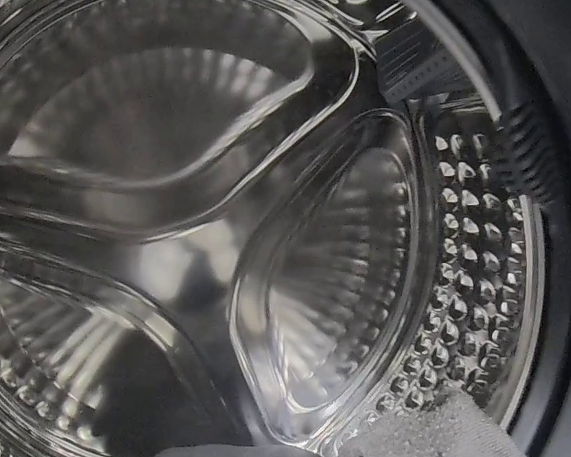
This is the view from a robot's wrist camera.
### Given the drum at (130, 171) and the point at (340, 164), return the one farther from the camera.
The point at (340, 164)

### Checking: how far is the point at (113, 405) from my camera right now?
32.5 centimetres

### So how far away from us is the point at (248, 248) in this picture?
30.9 centimetres

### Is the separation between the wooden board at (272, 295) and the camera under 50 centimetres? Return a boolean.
No wooden board in this image

